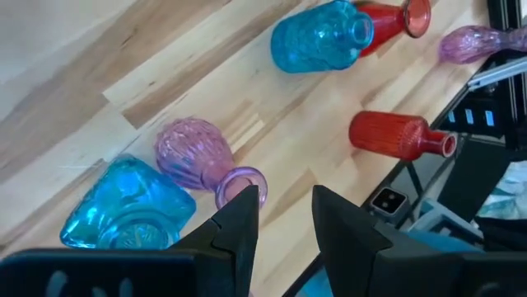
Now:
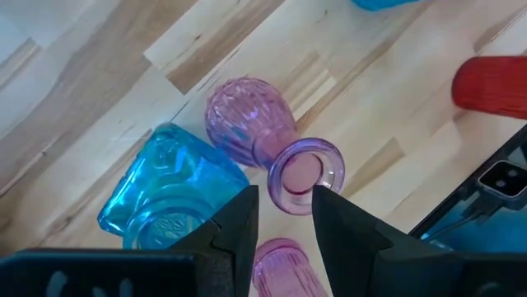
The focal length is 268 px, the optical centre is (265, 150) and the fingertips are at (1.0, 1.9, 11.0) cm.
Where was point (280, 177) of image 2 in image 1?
[224, 197]
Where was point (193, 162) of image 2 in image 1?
[154, 186]
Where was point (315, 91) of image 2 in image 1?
[248, 131]
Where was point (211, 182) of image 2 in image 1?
[166, 202]
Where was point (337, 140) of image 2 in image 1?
[264, 169]
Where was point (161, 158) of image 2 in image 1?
[124, 182]
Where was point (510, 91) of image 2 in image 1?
[383, 137]
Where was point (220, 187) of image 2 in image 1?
[175, 205]
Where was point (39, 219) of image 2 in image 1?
out of view
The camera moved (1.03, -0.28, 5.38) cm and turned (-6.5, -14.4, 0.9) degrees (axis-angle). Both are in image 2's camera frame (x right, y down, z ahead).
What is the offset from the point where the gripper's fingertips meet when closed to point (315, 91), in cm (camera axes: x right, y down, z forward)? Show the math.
Match in image 1: (248, 131)
Lens distortion: small
Corrected for the turn = (248, 131) rotated by (6.5, 14.4, -0.9) degrees = (316, 99)
Parallax in y = 99 - 91 = 8 px, too small to triangulate
Depth by eye ~ 25.5 cm
Right of the camera = (x - centre x) * depth / focal length = (315 - 265) * 25.5 / 268 = 4.8 cm
Down from the camera = (y - centre y) * depth / focal length = (91 - 150) * 25.5 / 268 = -5.6 cm
From the fingertips = (right, down, depth) - fingertips = (4.8, -5.6, 25.5) - (1.0, 1.9, 11.0) = (3.8, -7.5, 14.5) cm
Between the fingers? no
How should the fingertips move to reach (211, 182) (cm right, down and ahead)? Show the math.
Match in image 1: (166, 202)
Lens distortion: small
Corrected for the turn = (166, 202) rotated by (6.5, 14.4, -0.9) degrees = (239, 170)
Parallax in x = 239 - 211 = 28 px
Pixels from centre = 239 - 265 = -26 px
Depth = (focal length * move right - pixels from centre * move ahead) / parallax = (268 * 1.03 - (-26) * 5.38) / 28 = (276.04 - (-139.88)) / 28 = 415.92 / 28 = 14.9 cm
Right of the camera = (x - centre x) * depth / focal length = (211 - 265) * 14.9 / 268 = -3.0 cm
Down from the camera = (y - centre y) * depth / focal length = (182 - 150) * 14.9 / 268 = 1.8 cm
From the fingertips = (right, down, depth) - fingertips = (-3.0, 1.8, 14.9) - (1.0, 1.9, 11.0) = (-4.0, -0.1, 3.9) cm
Between the fingers? no
